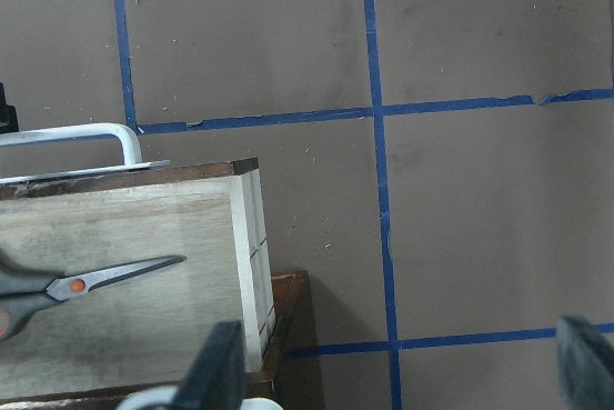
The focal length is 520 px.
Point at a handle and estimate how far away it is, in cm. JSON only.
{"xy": [18, 309], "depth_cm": 38.0}
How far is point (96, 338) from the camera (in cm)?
39.0
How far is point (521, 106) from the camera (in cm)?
50.5
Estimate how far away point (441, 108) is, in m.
0.504
